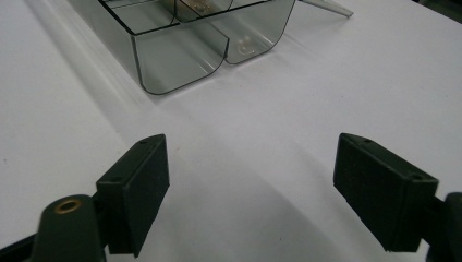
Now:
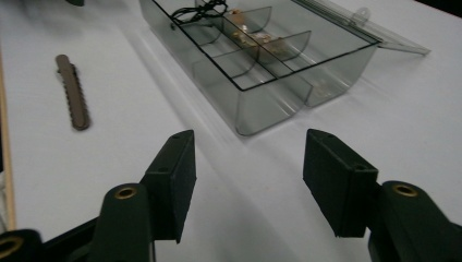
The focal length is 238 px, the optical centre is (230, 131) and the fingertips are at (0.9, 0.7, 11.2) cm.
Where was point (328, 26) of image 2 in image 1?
out of view
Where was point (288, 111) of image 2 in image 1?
[206, 68]
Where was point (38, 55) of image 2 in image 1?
out of view
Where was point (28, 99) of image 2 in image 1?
out of view
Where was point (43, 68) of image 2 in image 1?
out of view
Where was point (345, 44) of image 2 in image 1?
out of view
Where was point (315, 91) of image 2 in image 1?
[238, 48]
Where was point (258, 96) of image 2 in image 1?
[160, 46]
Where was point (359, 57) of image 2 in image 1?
[278, 9]
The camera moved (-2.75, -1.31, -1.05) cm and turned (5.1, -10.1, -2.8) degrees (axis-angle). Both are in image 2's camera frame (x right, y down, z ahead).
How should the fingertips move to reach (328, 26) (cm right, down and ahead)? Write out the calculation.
Same point in image 1: out of view, so can't triangulate
Depth: about 20.1 cm
Right of the camera = (x - centre x) * depth / focal length = (328 - 230) * 20.1 / 238 = 8.3 cm
Down from the camera = (y - centre y) * depth / focal length = (26 - 131) * 20.1 / 238 = -8.9 cm
Offset = (right, down, depth) - fingertips = (8.3, -8.9, 20.1) - (0.9, 0.7, 11.2) = (7.4, -9.6, 8.9) cm
Between the fingers? no
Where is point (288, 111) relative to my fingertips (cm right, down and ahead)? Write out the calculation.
Same point in image 1: (206, 68)
Lens distortion: small
Corrected for the turn = (206, 68) rotated by (-5.1, 10.1, 2.8) degrees = (251, 90)
Shift in x = 251 - 288 = -37 px
Pixels from centre = 251 - 230 = 21 px
Depth = (focal length * move right - pixels from centre * move ahead) / shift = (238 * (-2.75) - 21 * (-1.05)) / (-37) = (-654.5 - (-22.05)) / (-37) = -632.45 / (-37) = 17.1 cm
Right of the camera = (x - centre x) * depth / focal length = (288 - 230) * 17.1 / 238 = 4.2 cm
Down from the camera = (y - centre y) * depth / focal length = (111 - 131) * 17.1 / 238 = -1.4 cm
Offset = (right, down, depth) - fingertips = (4.2, -1.4, 17.1) - (0.9, 0.7, 11.2) = (3.3, -2.1, 5.9) cm
Between the fingers? no
